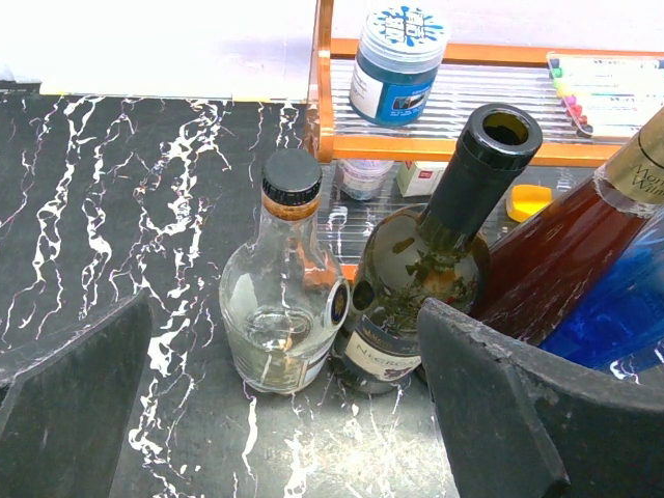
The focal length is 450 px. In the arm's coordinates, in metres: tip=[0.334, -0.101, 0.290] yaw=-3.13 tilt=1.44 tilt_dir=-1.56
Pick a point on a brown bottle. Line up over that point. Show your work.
Brown bottle: at (626, 208)
Spot straight below the gripper: (267, 447)
Gap right in the picture ≈ 0.160 m
Gap up in the picture ≈ 0.063 m
Picture right, in the arm's axes = (cos(yaw), sin(yaw)) = (cos(-3.13), sin(-3.13)) = (-1.000, -0.012)
Picture up, in the arm's axes = (-sin(yaw), cos(yaw)) = (0.012, -1.000)
Move = gap right × picture right + gap up × picture up = 0.160 × (-1.000, -0.012) + 0.063 × (0.012, -1.000) = (-0.159, -0.065) m
Goal = tip + move = (0.334, -0.101) + (-0.159, -0.065) = (0.175, -0.166) m
Length of the move = √((-0.159)² + (-0.065)²) = 0.172 m
Already lined up (within 0.02 m)? 0.172 ≥ 0.02, so no
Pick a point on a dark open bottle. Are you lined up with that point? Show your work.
Dark open bottle: at (438, 260)
Spot straight below the gripper: (267, 447)
Gap right in the picture ≈ 0.086 m
Gap up in the picture ≈ 0.060 m
Picture right, in the arm's axes = (cos(yaw), sin(yaw)) = (cos(-3.13), sin(-3.13)) = (-1.000, -0.012)
Picture up, in the arm's axes = (-sin(yaw), cos(yaw)) = (0.012, -1.000)
Move = gap right × picture right + gap up × picture up = 0.086 × (-1.000, -0.012) + 0.060 × (0.012, -1.000) = (-0.085, -0.061) m
Goal = tip + move = (0.334, -0.101) + (-0.085, -0.061) = (0.249, -0.162) m
Length of the move = √((-0.085)² + (-0.061)²) = 0.105 m
Lined up (within 0.02 m)? 0.105 ≥ 0.02, so no
